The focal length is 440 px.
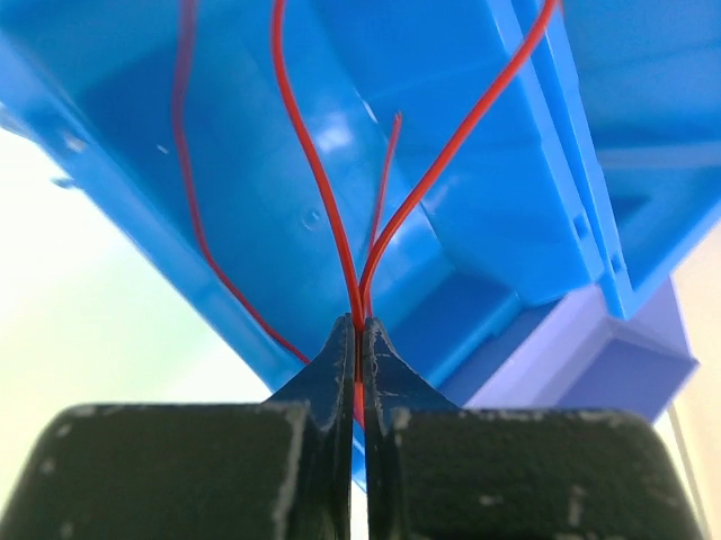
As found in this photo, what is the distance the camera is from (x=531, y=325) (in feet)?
0.847

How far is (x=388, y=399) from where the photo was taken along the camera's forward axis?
79 mm

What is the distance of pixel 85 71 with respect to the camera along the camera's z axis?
0.610ft

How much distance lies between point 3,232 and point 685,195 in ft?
1.200

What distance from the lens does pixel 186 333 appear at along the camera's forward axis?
0.764ft

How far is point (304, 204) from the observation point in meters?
0.248

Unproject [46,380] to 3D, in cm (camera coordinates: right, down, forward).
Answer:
(-15.1, 5.1, 20.7)

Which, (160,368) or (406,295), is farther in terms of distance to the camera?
(406,295)

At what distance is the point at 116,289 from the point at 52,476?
20.7cm

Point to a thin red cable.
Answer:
(317,169)

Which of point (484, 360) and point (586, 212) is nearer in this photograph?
point (586, 212)

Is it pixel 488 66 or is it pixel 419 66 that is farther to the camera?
pixel 419 66

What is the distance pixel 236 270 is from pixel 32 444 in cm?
12.6

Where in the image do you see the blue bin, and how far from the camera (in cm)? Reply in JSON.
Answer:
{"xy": [473, 225], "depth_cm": 24.3}

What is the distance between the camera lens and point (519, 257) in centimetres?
23.3

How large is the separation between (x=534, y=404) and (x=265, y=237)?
0.277m

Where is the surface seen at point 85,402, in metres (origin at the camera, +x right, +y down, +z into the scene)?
(-0.139, 0.064, 0.216)

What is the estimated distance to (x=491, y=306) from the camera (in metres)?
0.264

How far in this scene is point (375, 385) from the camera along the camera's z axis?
87 millimetres
